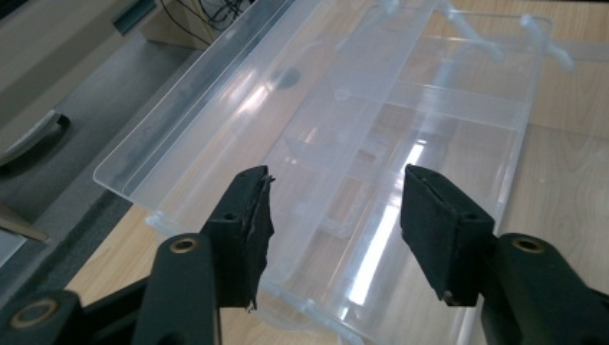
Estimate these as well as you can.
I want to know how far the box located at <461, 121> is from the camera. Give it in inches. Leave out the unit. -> 14.6
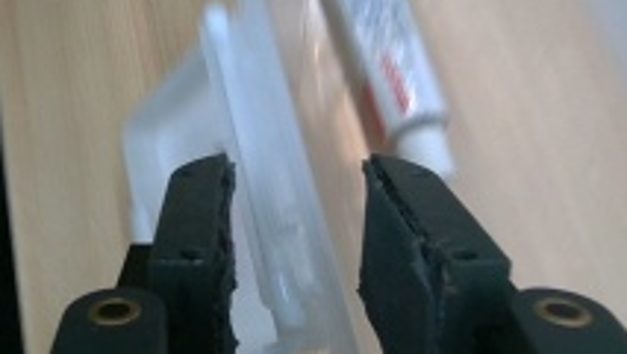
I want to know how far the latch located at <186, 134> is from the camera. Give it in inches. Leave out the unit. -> 6.2
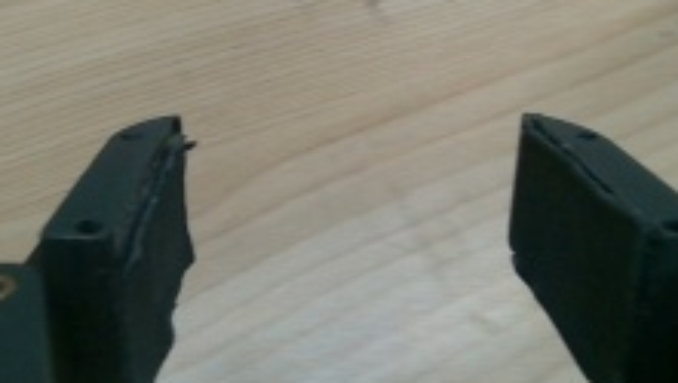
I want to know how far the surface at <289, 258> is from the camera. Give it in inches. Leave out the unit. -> 6.7
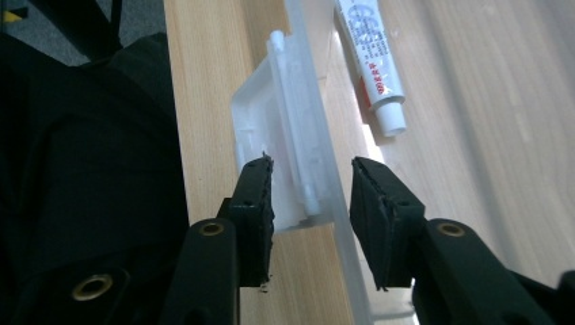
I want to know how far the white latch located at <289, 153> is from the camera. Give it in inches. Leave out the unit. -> 3.7
